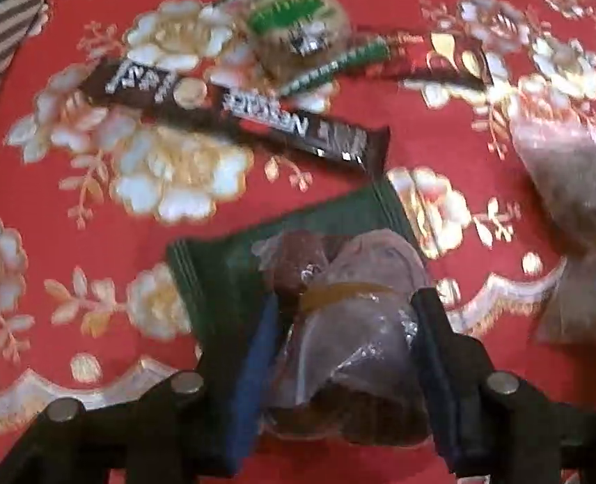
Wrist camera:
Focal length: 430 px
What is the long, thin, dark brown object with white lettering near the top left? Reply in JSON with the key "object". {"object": "Nescafe stick"}
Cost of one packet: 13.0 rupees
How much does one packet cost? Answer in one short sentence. One packet costs 13.0 rupees.
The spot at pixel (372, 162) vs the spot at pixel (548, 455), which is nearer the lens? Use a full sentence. Of the spot at pixel (372, 162) and the spot at pixel (548, 455), the camera is closer to the spot at pixel (548, 455).
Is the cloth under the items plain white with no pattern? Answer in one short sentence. No, the cloth is red with a floral pattern.
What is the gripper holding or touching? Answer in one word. Bag
